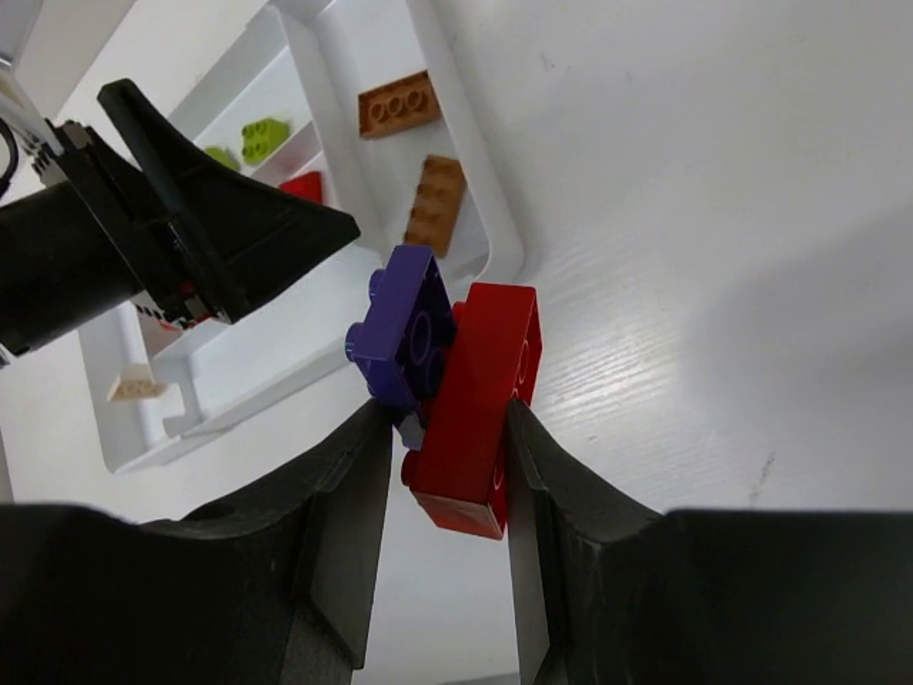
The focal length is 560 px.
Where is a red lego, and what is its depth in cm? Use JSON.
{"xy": [454, 477], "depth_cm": 13.0}
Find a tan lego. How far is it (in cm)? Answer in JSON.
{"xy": [401, 106], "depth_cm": 37.5}
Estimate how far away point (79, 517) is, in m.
0.036
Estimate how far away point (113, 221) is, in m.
0.219
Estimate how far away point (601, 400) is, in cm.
31.9
